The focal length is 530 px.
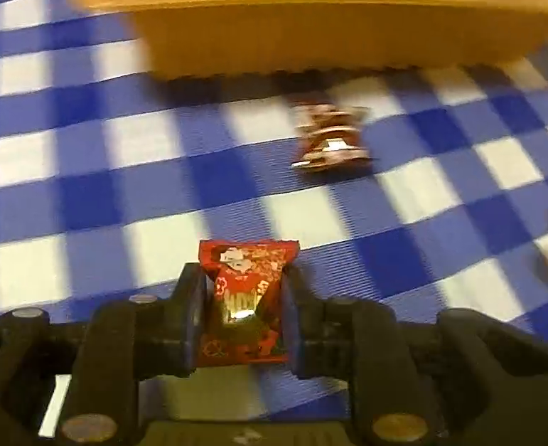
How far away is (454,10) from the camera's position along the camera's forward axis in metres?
0.221

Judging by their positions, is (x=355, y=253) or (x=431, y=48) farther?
(x=431, y=48)

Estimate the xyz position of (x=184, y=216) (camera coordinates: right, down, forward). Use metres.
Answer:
(-0.035, -0.002, 0.206)

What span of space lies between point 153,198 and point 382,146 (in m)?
0.106

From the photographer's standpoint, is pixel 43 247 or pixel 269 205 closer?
pixel 43 247

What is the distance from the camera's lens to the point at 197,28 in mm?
209

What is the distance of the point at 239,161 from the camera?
225 millimetres

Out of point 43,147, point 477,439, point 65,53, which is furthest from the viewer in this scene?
point 65,53

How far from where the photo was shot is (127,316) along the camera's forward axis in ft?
0.308

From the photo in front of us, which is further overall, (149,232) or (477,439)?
(149,232)

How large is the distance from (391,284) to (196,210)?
8.1 centimetres

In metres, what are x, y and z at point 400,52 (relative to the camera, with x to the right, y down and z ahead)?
(0.065, -0.084, 0.252)

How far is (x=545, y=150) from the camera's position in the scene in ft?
0.818

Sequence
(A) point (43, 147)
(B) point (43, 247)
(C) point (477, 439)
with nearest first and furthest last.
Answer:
(C) point (477, 439)
(B) point (43, 247)
(A) point (43, 147)

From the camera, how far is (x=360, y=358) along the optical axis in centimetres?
8.3

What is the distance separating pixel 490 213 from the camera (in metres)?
0.224

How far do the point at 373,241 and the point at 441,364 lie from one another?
12.2cm

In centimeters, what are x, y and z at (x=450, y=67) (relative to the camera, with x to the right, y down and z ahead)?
(10.0, -8.4, 27.5)

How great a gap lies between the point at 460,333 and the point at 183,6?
0.153m

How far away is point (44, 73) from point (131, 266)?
0.384 feet

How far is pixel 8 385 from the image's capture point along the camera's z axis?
2.71 inches

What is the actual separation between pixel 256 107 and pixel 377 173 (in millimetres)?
64

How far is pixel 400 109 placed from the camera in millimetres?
253
